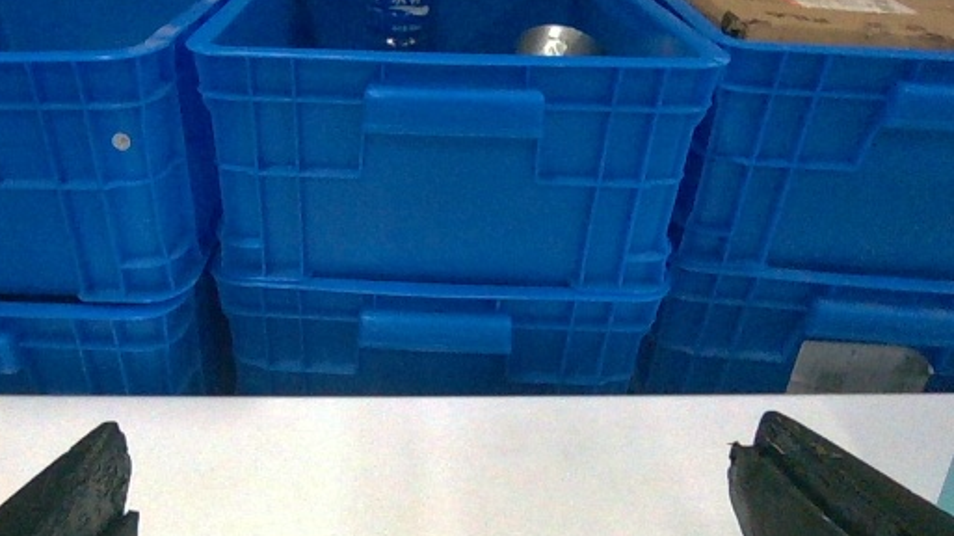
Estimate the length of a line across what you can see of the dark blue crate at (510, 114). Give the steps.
Actual size ~ 29.1 cm
Endpoints: (211, 108), (700, 119)
Size in the image = sqrt((700 - 211)**2 + (119 - 108)**2) = 489 px
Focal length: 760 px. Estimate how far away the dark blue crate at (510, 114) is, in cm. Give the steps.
Distance from the camera = focal length * actual size / size in the image = 760 * 29.1 / 489 = 45.2 cm
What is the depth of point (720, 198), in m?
0.510
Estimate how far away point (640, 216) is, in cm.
47.9
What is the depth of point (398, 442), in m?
0.454
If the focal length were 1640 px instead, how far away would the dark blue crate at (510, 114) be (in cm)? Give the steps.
Distance from the camera = focal length * actual size / size in the image = 1640 * 29.1 / 489 = 97.6 cm
